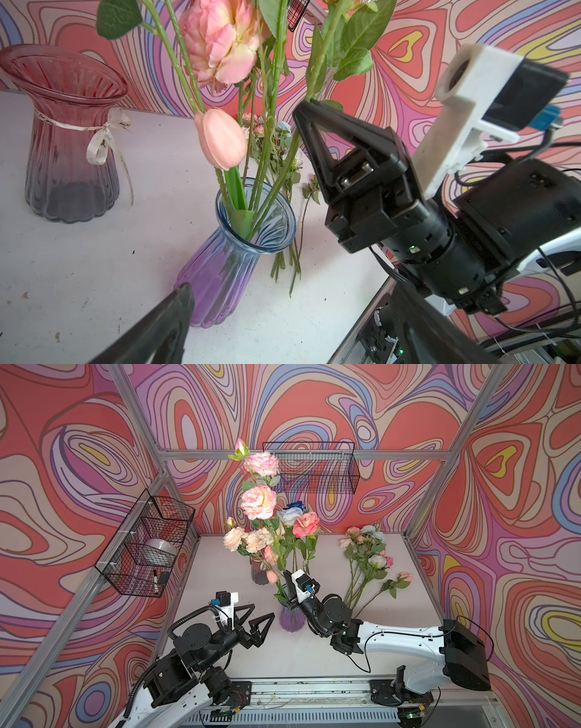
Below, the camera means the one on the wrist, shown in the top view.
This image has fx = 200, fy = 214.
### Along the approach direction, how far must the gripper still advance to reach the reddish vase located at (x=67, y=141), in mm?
182 mm.

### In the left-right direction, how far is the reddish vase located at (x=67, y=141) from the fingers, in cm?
For the reddish vase located at (x=67, y=141): 27.2 cm left.

